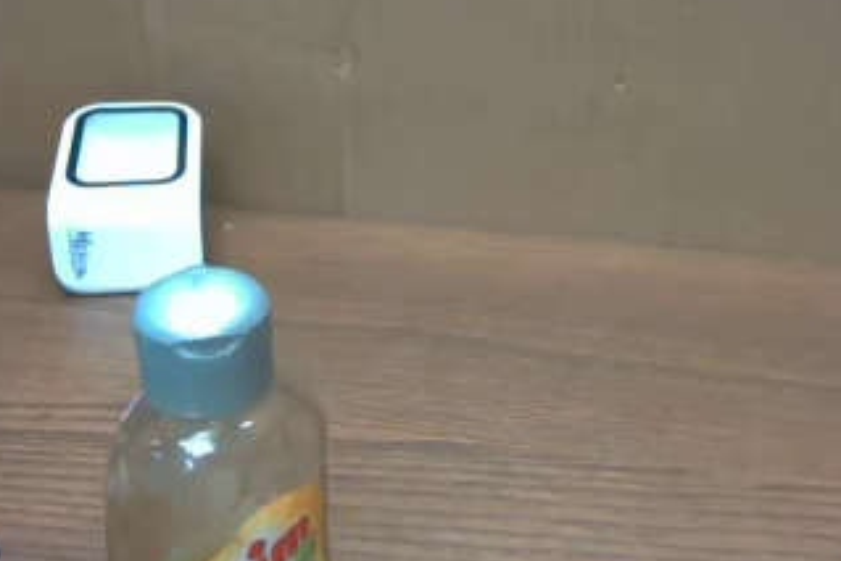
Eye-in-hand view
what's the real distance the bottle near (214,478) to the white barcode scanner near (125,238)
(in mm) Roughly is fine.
351 millimetres
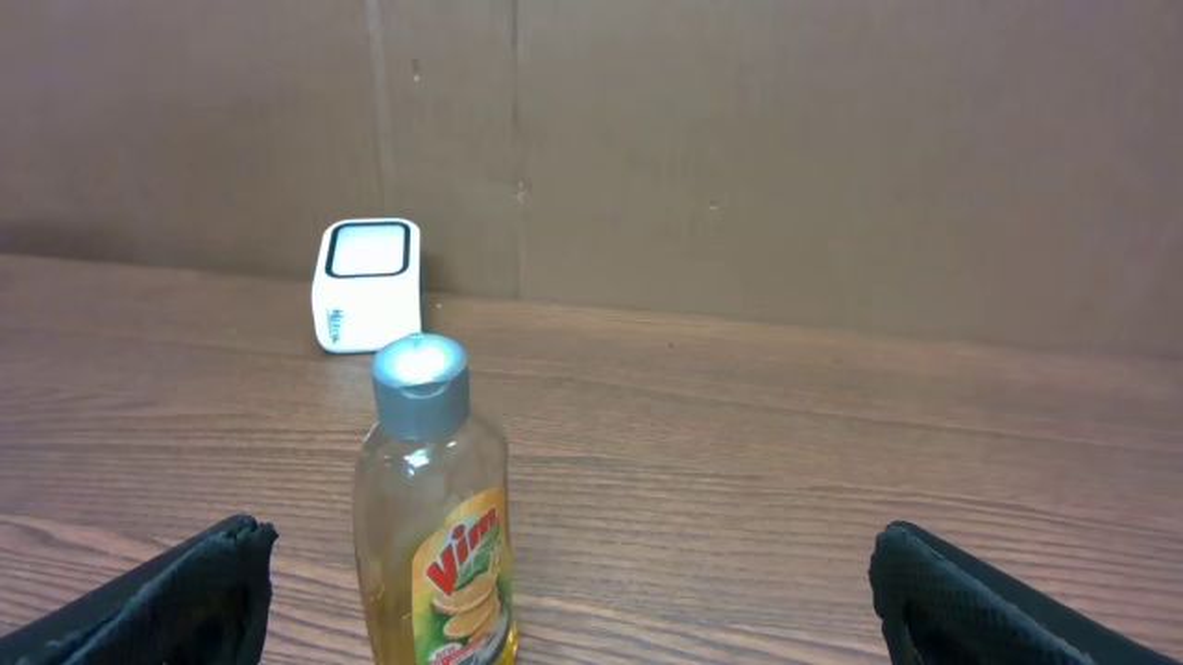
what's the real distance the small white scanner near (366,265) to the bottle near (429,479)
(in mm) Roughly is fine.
382 millimetres
